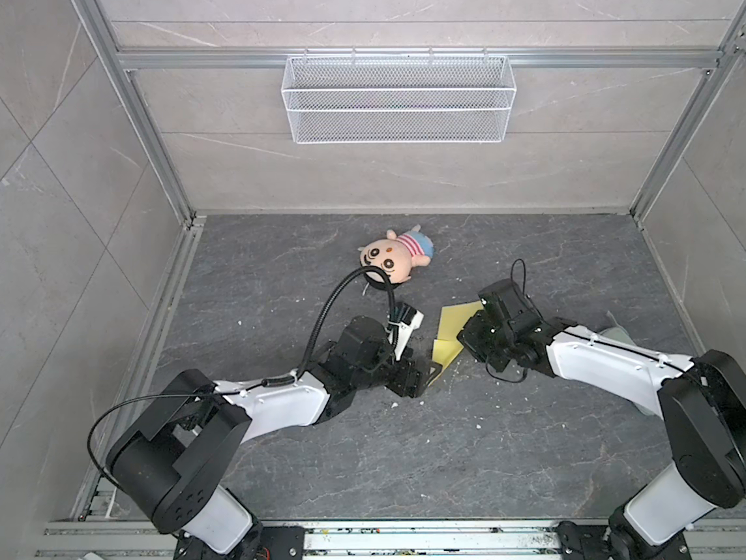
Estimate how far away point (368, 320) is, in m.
0.730
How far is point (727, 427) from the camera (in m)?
0.486
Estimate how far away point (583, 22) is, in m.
0.907
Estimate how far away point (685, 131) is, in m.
1.060
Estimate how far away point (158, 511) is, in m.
0.432
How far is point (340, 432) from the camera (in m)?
0.876
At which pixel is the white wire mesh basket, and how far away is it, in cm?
(443, 106), 95.9 cm
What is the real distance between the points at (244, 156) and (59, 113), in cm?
39.7
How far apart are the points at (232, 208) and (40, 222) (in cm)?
52.5
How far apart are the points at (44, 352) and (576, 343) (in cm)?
82.8
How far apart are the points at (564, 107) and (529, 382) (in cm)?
59.7
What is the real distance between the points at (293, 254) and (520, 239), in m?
0.560
